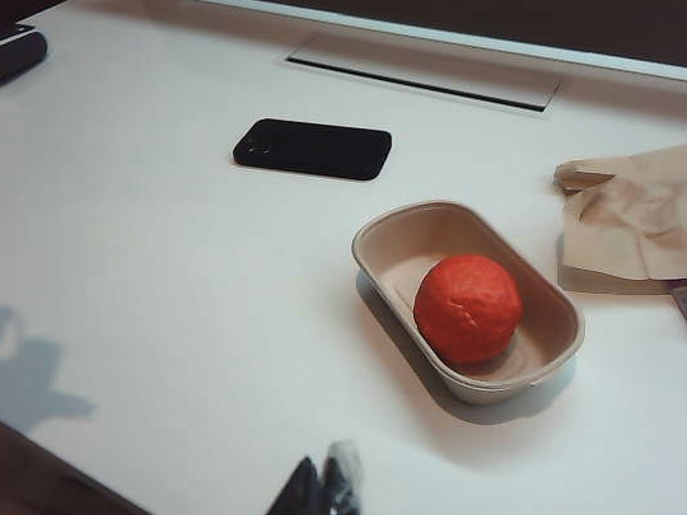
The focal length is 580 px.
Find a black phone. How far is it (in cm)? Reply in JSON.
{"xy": [313, 148], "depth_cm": 62.7}
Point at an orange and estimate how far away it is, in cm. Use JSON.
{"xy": [468, 307], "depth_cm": 37.8}
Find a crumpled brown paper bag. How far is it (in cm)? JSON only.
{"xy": [662, 219], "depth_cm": 49.3}
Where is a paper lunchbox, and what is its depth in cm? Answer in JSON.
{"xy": [383, 237], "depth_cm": 47.7}
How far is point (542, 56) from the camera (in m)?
0.787
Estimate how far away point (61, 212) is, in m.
0.581
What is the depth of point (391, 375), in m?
0.419
